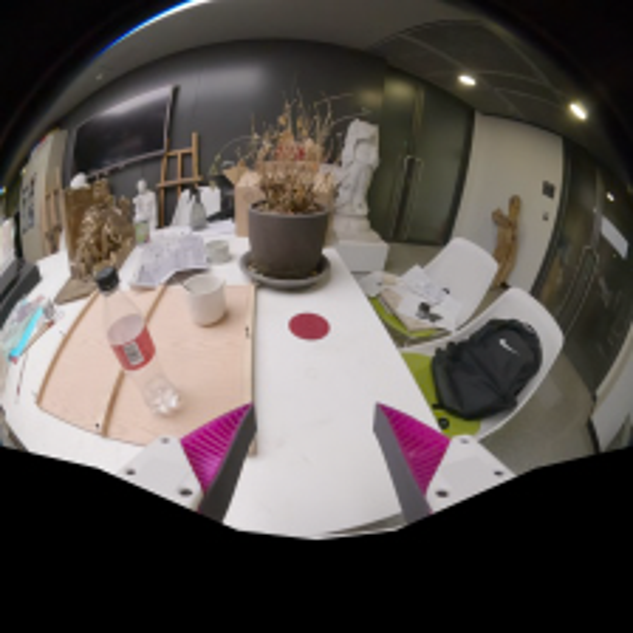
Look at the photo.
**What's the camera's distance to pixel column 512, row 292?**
It's roughly 77 cm from the lens.

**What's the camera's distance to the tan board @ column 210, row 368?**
It's roughly 42 cm from the lens.

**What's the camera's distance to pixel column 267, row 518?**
It's roughly 23 cm from the lens.

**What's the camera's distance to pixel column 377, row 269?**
It's roughly 241 cm from the lens.

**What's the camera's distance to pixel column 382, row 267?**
It's roughly 240 cm from the lens.

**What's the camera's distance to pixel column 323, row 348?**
It's roughly 50 cm from the lens.

